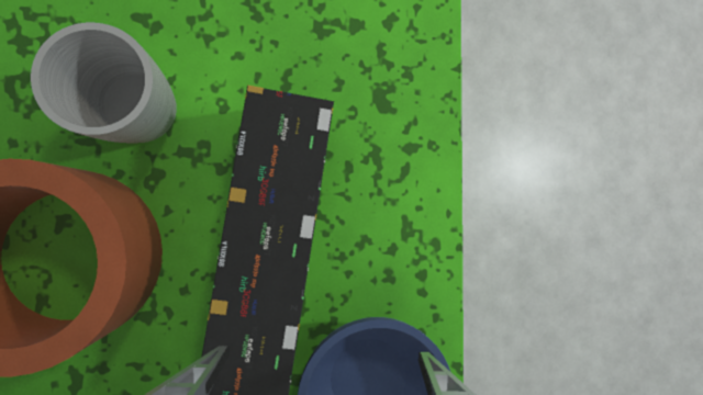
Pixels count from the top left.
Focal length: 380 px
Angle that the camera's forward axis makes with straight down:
7°
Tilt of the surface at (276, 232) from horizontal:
0°
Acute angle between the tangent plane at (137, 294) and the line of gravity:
0°
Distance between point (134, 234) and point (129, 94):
8.9 cm
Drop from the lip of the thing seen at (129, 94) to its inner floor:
4.8 cm
